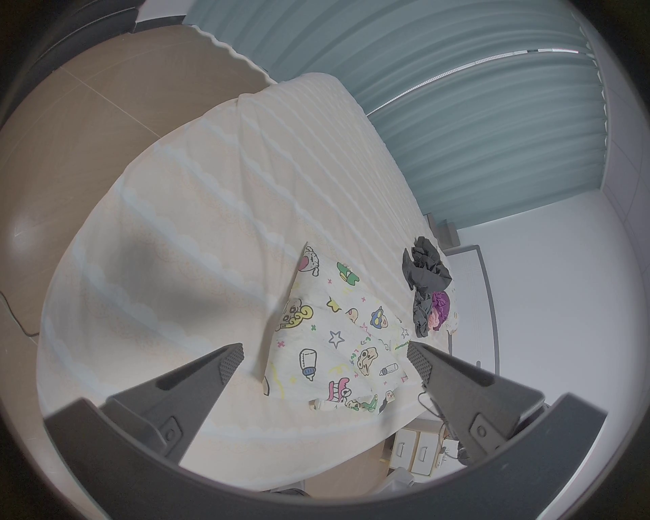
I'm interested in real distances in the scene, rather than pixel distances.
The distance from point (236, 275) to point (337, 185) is 30.7 cm.
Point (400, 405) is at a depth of 39.9 cm.
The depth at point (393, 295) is 48.7 cm.
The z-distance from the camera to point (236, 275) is 18.2 cm.
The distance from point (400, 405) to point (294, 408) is 42.0 cm.
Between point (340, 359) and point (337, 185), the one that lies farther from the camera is point (337, 185).
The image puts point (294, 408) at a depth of 18.0 cm.
